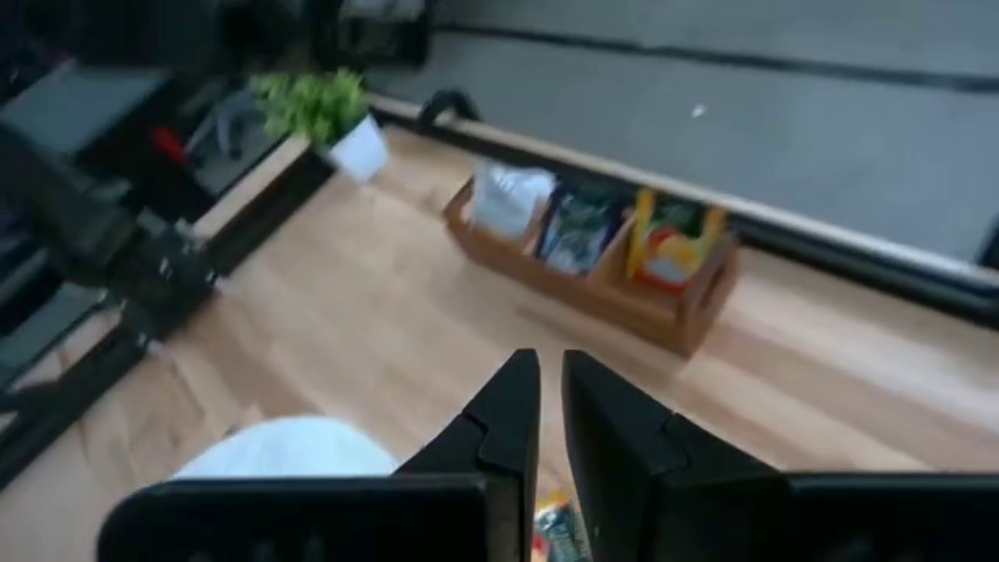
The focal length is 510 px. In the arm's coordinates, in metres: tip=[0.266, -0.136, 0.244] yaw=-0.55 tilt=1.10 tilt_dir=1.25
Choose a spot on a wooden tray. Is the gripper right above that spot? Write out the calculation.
Wooden tray: pixel (667, 319)
Spot straight below the gripper: below the image
Error right in the image ≈ 0.012 m
Error up in the image ≈ 0.141 m
Image right, in the arm's axes = (cos(yaw), sin(yaw)) = (cos(-0.55), sin(-0.55)) = (0.853, -0.523)
Image up, in the arm's axes = (-sin(yaw), cos(yaw)) = (0.523, 0.853)
Move = error right * image right + error up * image up = 0.012 * (0.853, -0.523) + 0.141 * (0.523, 0.853) = (0.084, 0.114) m
Target = tip + move = (0.266, -0.136) + (0.084, 0.114) = (0.350, -0.022) m
Distance to move = sqrt(0.084^2 + 0.114^2) = 0.142 m
Lined up (within 0.02 m)? 0.142 >= 0.02, so no
